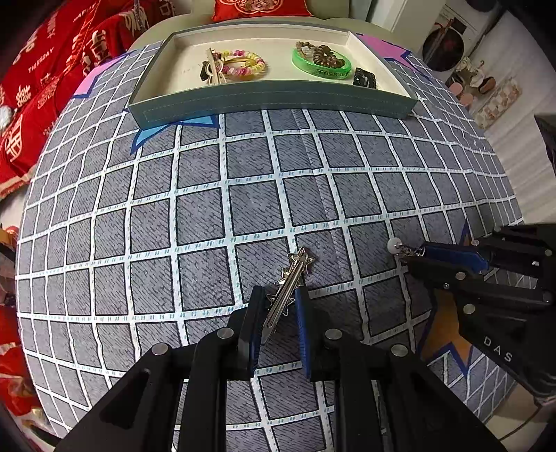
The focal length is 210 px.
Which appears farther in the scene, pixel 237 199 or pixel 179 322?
pixel 237 199

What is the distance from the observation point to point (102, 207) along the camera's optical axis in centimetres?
13.1

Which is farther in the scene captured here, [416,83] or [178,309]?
[416,83]

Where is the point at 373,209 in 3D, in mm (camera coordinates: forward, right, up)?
(153, 71, 22)

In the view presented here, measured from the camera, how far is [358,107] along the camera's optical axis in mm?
178

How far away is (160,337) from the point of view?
11.2 centimetres

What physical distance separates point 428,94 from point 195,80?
14.32 inches

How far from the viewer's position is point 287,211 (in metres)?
0.145

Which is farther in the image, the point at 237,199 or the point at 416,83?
the point at 416,83

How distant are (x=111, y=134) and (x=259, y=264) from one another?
0.209m

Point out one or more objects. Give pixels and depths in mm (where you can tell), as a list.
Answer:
- white grid (226, 211): 140 mm
- silver star hair clip (290, 283): 128 mm
- grey tray (271, 99): 161 mm
- earring (400, 249): 142 mm
- green bangle (325, 72)
- black clip (364, 78): 199 mm

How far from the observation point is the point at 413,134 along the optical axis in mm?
189

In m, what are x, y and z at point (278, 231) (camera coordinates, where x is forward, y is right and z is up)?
(0.140, -0.001, 0.004)

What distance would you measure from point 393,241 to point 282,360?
0.375 feet

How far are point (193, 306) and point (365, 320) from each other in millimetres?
112

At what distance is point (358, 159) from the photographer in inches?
6.51

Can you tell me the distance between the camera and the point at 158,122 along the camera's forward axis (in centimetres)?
15.4

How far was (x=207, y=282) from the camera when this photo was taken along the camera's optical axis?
126mm
